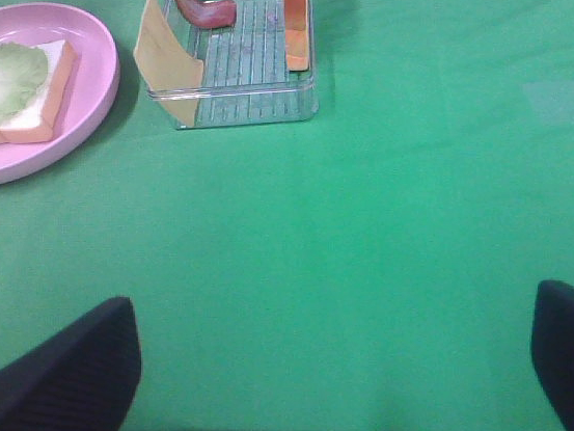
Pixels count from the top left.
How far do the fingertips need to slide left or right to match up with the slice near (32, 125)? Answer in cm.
left by 22.9 cm
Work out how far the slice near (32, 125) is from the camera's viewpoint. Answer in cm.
42.0 cm
